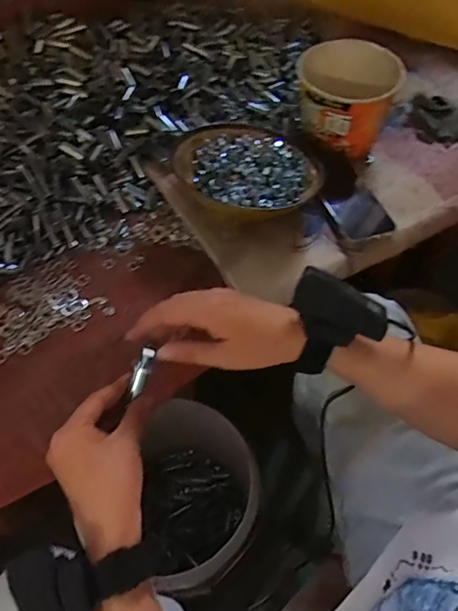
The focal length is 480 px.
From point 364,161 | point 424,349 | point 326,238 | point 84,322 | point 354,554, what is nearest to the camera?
point 424,349

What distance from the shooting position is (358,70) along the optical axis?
2.242 feet

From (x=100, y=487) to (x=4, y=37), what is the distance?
657 millimetres

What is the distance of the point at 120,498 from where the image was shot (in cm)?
33.5

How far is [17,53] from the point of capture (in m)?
0.664

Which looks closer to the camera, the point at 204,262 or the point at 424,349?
the point at 424,349

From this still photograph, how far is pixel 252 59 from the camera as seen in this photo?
2.658ft

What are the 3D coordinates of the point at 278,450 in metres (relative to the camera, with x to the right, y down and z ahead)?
(0.092, 0.271, 0.891)

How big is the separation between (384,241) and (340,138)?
0.543 ft

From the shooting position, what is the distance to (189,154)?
64.2 centimetres

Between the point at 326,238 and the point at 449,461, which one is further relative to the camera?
the point at 326,238

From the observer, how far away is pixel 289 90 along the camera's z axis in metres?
0.770

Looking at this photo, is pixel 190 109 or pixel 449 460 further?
pixel 190 109

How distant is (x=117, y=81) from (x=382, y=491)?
633 mm

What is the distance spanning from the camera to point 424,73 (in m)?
0.815

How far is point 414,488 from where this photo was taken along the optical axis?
1.433 ft

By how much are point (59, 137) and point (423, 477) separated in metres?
0.592

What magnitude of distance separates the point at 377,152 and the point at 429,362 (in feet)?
1.516

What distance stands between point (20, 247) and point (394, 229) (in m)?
0.480

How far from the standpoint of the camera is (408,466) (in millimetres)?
446

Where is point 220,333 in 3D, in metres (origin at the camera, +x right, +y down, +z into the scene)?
(-0.007, 0.021, 0.361)

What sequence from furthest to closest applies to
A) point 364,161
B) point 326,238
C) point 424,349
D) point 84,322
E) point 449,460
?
point 364,161 → point 326,238 → point 84,322 → point 449,460 → point 424,349

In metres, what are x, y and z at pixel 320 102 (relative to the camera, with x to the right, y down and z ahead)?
(0.123, -0.274, 0.642)
